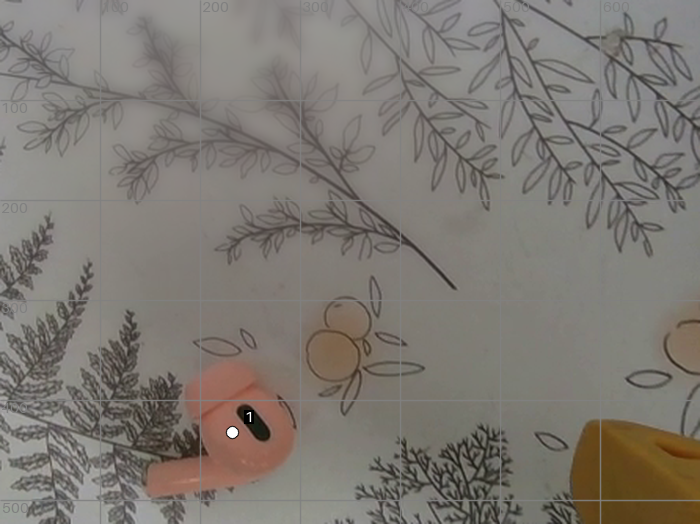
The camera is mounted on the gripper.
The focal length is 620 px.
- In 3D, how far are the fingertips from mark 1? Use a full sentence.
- The distance separating mark 1 from the fingertips is 1.5 cm.
